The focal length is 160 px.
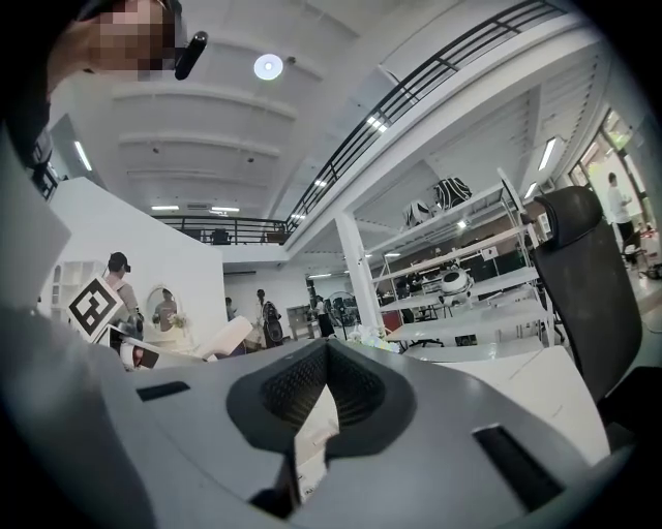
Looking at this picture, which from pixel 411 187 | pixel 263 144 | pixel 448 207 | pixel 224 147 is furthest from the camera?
pixel 263 144

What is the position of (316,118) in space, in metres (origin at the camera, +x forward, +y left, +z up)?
(3.233, 0.361, 3.809)

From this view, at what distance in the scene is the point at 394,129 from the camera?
56.85 inches

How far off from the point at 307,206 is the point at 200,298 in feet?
10.599

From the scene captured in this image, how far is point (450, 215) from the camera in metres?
1.332

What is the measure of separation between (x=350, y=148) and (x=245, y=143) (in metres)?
4.010

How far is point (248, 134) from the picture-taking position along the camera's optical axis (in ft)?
12.514

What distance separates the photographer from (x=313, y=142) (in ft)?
11.492

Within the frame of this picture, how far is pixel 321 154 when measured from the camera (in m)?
5.165

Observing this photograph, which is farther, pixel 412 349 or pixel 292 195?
pixel 292 195

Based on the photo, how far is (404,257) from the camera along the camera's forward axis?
624.3 centimetres

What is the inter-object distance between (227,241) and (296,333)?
3642 mm

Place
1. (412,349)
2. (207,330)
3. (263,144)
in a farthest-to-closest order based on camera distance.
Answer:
(263,144), (412,349), (207,330)

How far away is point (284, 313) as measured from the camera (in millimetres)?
4871

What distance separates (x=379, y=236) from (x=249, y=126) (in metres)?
5.354

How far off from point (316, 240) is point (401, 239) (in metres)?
2.016

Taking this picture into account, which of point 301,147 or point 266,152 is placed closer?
point 301,147

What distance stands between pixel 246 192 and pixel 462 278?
299.63 inches

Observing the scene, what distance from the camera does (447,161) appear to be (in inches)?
70.53

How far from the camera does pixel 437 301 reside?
1410 mm

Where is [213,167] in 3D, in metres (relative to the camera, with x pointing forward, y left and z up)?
(4.320, 4.168, 3.405)

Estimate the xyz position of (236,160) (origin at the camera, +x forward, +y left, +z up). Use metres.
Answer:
(4.429, 3.282, 3.591)

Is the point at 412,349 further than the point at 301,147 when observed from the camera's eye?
No
